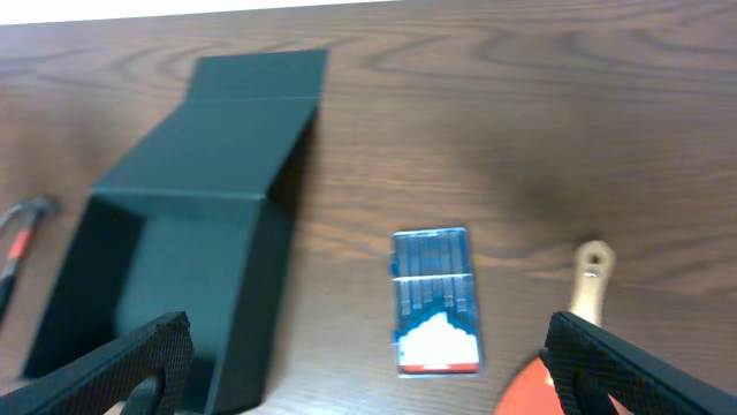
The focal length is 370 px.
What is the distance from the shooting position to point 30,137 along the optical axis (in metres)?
0.544

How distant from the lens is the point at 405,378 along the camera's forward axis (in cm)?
33.4

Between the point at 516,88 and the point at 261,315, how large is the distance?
0.358 meters

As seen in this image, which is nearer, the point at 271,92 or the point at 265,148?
the point at 265,148

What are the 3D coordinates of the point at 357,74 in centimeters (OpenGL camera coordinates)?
(-0.9, 16.3, -46.4)

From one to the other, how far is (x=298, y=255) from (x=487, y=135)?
0.239 meters

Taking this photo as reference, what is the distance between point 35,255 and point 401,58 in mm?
522

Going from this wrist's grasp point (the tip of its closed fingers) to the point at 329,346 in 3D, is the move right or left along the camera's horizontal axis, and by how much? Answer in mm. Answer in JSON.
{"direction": "left", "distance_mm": 34}

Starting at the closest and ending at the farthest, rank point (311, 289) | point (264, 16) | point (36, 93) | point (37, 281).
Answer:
point (311, 289) < point (37, 281) < point (264, 16) < point (36, 93)

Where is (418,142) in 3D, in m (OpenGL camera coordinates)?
(0.059, 0.070, -0.414)

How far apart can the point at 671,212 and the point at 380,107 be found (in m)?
0.306

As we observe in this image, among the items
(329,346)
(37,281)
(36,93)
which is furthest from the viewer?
(36,93)

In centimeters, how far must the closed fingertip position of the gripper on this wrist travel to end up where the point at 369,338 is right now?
27.3

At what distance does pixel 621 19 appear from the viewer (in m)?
0.417

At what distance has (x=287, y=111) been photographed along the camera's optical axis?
448 mm

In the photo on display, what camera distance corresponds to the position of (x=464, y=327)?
1.104 feet

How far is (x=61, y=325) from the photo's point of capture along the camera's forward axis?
356mm

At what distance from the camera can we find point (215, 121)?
45.5cm

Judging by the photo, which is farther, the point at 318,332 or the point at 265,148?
the point at 265,148

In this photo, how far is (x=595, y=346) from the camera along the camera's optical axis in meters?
0.076

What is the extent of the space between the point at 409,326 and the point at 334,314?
0.074 metres

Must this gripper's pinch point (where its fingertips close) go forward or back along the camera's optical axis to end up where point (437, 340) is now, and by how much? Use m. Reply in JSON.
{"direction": "forward", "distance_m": 0.245}

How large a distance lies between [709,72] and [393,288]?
0.387 m

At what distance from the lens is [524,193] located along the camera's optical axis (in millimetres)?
371

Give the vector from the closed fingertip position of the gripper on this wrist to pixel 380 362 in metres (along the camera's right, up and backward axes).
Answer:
(0.014, -0.109, -0.249)

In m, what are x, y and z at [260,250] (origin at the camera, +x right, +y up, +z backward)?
(-0.096, -0.041, -0.343)

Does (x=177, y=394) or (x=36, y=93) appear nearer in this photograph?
(x=177, y=394)
